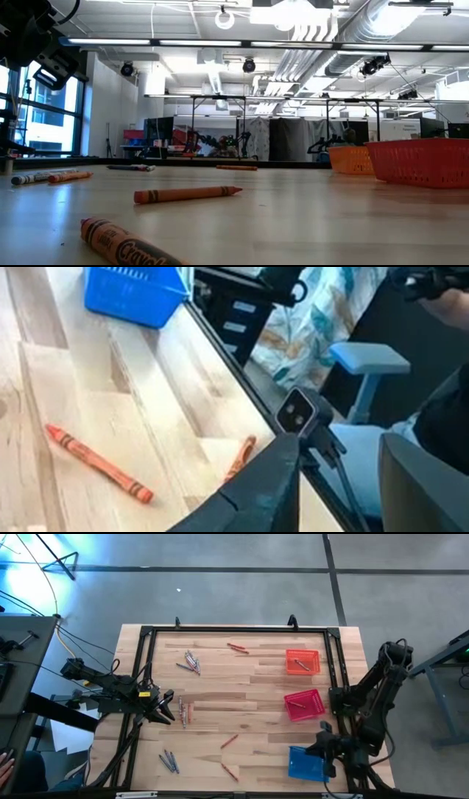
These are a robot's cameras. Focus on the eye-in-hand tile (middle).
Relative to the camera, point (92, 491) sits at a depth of thirty-four centimetres.
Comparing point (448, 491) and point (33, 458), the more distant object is point (33, 458).
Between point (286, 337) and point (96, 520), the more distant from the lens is point (286, 337).
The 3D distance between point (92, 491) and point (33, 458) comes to four centimetres.
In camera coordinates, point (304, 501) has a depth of forty-two centimetres.
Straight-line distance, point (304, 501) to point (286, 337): two hundred fourteen centimetres.
